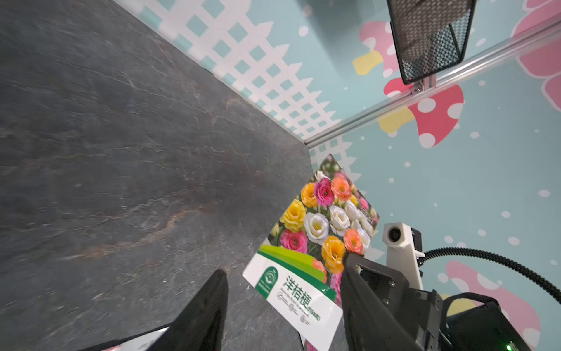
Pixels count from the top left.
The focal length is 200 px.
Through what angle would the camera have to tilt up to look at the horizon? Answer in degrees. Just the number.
30

